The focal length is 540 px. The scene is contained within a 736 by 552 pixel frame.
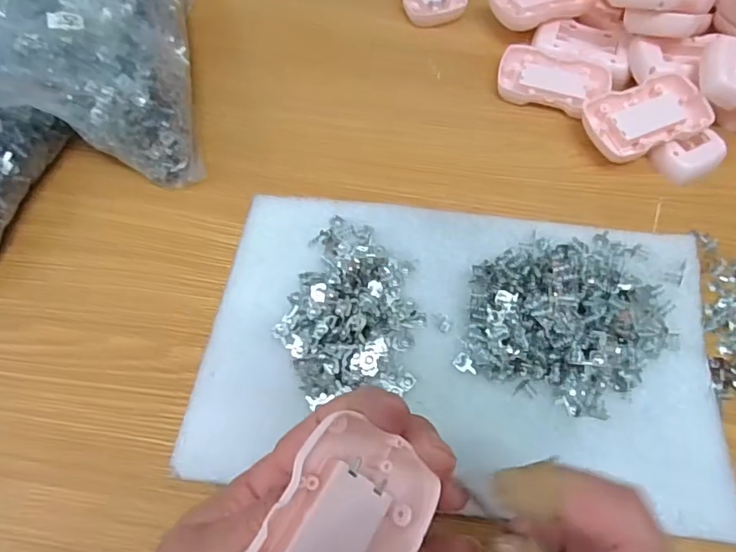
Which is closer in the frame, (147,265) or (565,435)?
(565,435)

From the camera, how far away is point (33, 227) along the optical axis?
0.39 meters

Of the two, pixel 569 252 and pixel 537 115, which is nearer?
pixel 569 252

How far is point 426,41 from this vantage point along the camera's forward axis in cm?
46.0

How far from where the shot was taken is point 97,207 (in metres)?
0.40

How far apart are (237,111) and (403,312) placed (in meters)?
0.21

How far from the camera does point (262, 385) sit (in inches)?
12.68

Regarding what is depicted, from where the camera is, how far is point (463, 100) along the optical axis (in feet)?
1.40

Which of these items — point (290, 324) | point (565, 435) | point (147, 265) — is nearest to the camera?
point (565, 435)

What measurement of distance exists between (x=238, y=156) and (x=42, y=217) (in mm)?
141

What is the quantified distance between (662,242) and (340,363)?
0.765 feet

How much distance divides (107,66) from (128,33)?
27mm

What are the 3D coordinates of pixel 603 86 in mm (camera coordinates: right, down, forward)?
(190, -152, 416)

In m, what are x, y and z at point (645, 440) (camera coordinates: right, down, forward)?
(0.157, 0.093, 0.302)

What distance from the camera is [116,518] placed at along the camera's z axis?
12.10 inches

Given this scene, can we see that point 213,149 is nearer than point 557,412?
No

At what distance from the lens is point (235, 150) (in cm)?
40.6

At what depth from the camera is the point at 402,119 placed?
420mm

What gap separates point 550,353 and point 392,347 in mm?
92

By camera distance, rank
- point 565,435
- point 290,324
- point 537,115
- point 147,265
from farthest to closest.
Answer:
point 537,115, point 147,265, point 290,324, point 565,435

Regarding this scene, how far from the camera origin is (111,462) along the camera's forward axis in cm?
31.9

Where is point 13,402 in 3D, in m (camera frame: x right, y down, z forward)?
(-0.205, 0.073, 0.331)

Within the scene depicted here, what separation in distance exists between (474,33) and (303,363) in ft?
1.08
